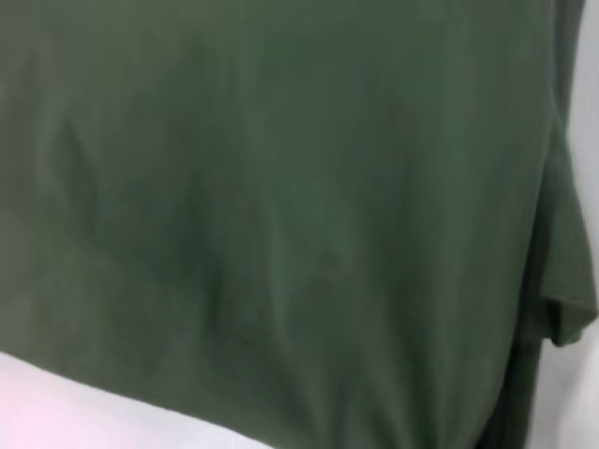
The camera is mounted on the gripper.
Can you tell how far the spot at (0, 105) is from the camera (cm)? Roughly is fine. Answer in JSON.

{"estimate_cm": 28}

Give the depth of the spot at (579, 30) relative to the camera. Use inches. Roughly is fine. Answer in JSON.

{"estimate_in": 7}

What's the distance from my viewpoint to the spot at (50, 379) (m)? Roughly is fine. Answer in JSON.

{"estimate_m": 0.27}

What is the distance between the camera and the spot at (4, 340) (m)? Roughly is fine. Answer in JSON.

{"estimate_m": 0.26}

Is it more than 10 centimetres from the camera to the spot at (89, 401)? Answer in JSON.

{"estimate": true}

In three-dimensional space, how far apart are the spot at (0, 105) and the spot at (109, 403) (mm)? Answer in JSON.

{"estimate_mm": 154}

